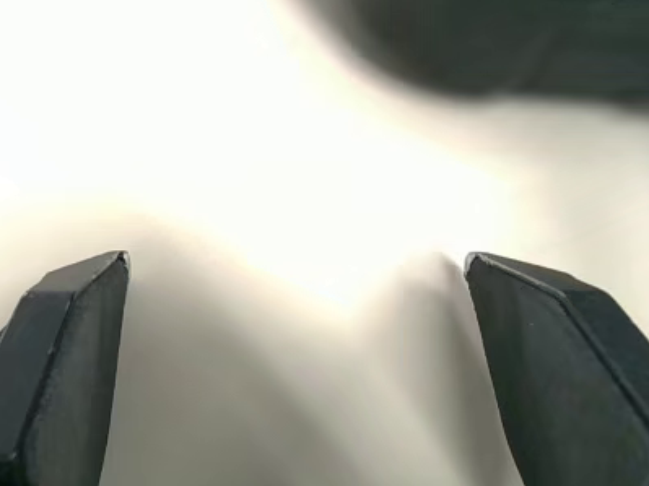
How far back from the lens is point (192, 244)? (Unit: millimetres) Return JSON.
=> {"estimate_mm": 107}
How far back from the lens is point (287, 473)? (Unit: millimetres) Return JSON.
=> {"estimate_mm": 97}
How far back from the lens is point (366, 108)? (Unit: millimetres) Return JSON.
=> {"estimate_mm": 120}
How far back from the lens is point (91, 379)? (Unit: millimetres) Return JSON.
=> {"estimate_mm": 75}
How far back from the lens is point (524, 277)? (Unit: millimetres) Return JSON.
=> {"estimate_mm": 87}
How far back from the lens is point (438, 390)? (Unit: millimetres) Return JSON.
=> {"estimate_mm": 104}
